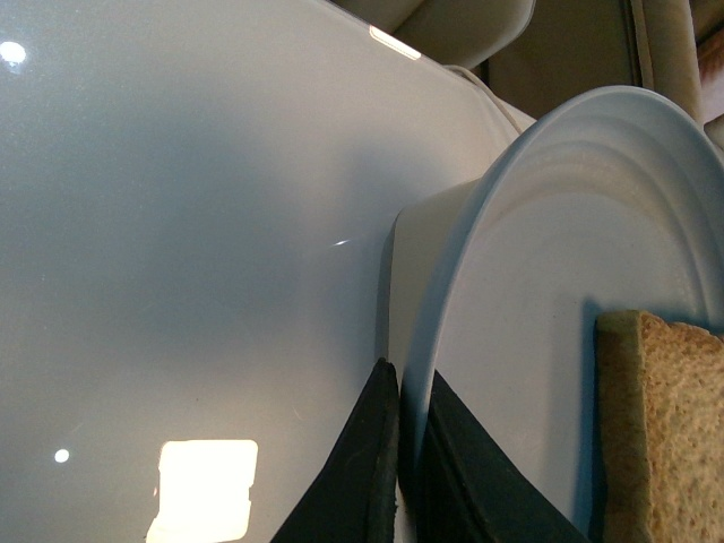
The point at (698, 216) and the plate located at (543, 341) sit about 3.8 inches from each other.
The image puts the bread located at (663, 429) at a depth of 5.4 inches.
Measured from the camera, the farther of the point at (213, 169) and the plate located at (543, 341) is the point at (213, 169).
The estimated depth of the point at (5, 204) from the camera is 11.5 inches.
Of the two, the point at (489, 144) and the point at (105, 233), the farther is the point at (489, 144).
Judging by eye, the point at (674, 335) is 6.3 inches from the camera.
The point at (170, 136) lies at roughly 14.2 inches from the camera.
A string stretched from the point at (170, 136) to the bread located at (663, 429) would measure 14.6 inches.
